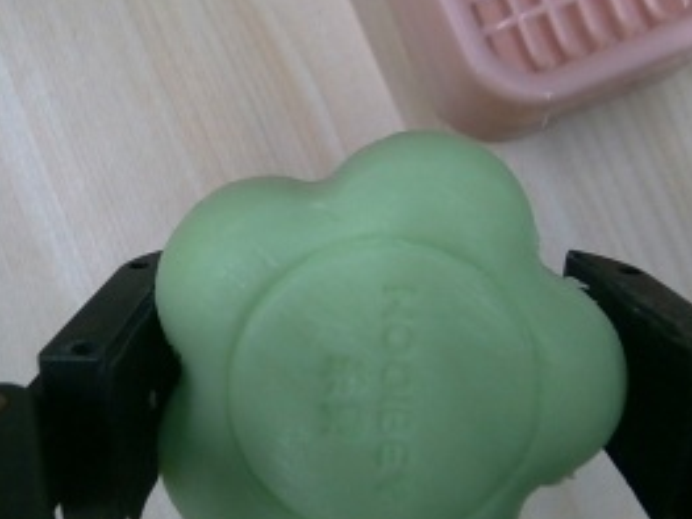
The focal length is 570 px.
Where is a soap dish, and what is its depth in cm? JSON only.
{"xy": [548, 11], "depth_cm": 15.3}
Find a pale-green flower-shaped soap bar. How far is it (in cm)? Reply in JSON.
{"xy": [401, 391], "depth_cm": 6.4}
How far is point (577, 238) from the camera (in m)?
0.166
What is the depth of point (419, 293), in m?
0.063
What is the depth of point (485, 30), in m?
0.151
